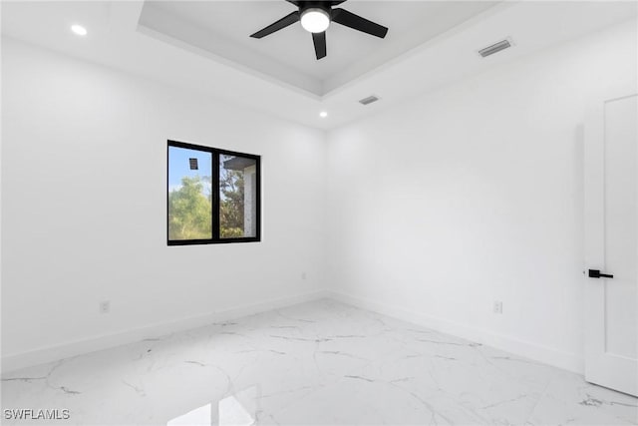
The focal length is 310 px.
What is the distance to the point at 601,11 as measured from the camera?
7.23 feet

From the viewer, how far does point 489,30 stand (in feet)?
7.85

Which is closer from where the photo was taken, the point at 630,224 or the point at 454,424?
the point at 454,424

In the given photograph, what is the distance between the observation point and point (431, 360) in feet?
8.77

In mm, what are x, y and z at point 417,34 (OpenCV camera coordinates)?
(895, -1627, 2805)

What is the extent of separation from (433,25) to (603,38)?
1286 mm

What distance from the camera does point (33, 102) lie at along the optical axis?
2598 millimetres

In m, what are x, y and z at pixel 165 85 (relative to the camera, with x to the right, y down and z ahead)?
(-1.65, -1.37, 3.31)

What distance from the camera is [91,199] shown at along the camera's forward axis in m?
2.86

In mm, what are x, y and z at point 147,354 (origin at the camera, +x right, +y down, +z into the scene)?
(-1547, 1274, 2768)

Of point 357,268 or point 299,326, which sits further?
point 357,268

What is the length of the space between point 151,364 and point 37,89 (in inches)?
99.4

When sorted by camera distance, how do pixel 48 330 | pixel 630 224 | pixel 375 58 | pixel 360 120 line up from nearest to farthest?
pixel 630 224 → pixel 48 330 → pixel 375 58 → pixel 360 120

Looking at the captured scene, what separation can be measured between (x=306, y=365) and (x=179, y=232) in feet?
6.71

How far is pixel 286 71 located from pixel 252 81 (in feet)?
1.62

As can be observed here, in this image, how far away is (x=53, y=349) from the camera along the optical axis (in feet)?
8.66

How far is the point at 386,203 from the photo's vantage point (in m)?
3.98

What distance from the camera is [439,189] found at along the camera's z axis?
11.3ft

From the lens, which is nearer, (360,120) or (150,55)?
(150,55)

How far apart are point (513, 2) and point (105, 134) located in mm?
3547

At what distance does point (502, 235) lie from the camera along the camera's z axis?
2.91m

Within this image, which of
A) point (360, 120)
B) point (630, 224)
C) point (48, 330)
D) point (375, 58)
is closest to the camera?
point (630, 224)

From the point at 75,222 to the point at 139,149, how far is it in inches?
35.4
